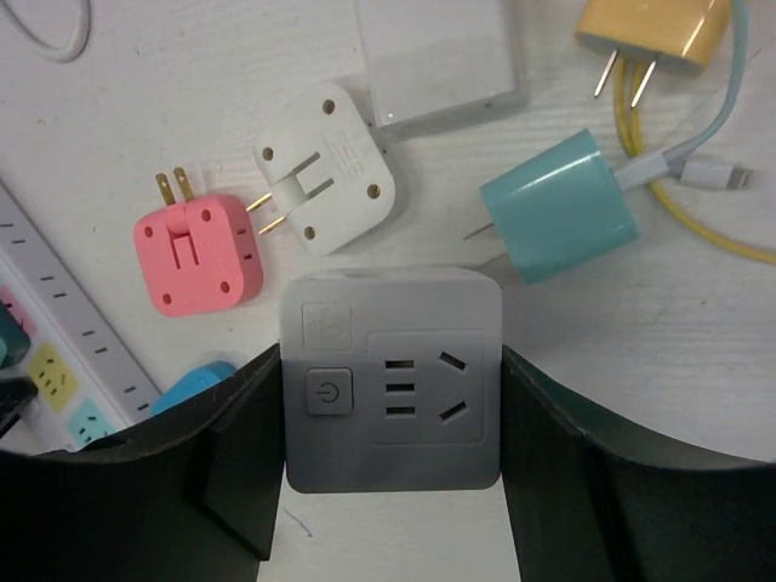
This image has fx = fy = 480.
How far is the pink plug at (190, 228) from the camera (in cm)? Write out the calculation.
Actual size ~ 7.1 cm
Edges: (175, 170), (213, 309)
Size in pixels = sqrt((213 - 175)**2 + (309 - 170)**2) = 144 px
Distance from the camera = focal length * actual size / size in pixels = 480 * 7.1 / 144 = 23.7 cm
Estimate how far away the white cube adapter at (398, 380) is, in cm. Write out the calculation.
Actual size ~ 5.5 cm
Edges: (284, 380), (498, 380)
Size in pixels = 498 - 284 = 214 px
Distance from the camera = focal length * actual size / size in pixels = 480 * 5.5 / 214 = 12.3 cm
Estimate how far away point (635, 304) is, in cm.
18.5
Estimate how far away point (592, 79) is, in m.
0.175
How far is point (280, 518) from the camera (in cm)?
27.4
